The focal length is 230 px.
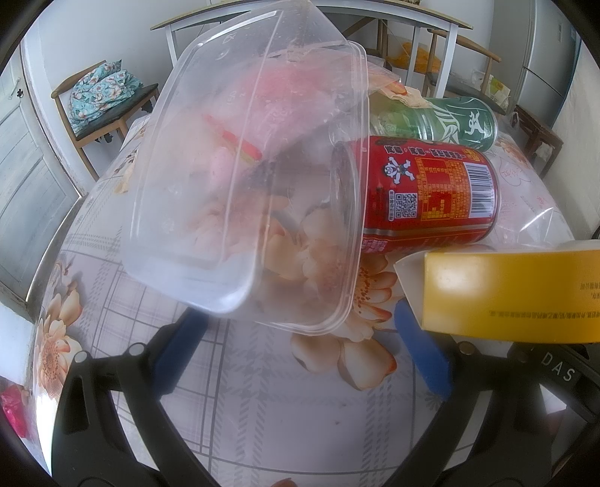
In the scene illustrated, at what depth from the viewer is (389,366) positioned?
9.5 centimetres

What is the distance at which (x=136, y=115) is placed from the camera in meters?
0.781

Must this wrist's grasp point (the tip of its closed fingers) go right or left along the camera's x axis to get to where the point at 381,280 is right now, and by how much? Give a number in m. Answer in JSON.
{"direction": "right", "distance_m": 0.046}

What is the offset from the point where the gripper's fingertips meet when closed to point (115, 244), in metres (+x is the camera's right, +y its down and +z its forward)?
(-0.147, -0.030, 0.006)

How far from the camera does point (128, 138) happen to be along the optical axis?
0.989 ft

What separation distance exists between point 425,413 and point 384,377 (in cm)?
3.4

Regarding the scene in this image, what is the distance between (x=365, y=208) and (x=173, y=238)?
71 millimetres

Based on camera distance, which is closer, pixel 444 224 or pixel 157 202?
pixel 157 202

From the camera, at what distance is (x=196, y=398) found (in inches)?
3.32

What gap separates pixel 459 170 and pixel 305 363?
120 mm

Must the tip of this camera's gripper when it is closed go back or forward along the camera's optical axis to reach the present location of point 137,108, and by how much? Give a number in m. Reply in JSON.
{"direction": "forward", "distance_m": 0.543}

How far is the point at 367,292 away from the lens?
120 mm

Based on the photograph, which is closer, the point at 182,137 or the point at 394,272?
the point at 182,137

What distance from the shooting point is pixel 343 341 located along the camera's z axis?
105mm

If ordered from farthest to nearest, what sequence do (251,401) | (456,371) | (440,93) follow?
(440,93) → (251,401) → (456,371)

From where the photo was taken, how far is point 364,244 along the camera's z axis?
99 millimetres

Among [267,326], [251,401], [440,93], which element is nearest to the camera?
[251,401]

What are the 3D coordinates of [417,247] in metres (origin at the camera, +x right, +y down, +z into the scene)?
(0.058, 0.004, 0.105)

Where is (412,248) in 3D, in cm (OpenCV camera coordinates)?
(5.6, 0.5, 10.6)

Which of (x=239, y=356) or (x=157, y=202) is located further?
(x=239, y=356)

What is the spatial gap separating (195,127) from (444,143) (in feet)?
0.391

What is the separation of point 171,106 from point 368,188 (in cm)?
9.1

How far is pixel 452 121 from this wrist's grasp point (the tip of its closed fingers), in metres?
0.188

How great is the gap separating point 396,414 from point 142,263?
130 mm

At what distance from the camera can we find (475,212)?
9.1 cm

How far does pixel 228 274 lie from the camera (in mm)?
55

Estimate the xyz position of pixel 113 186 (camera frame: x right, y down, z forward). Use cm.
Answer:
(-20.1, -5.6, 17.8)
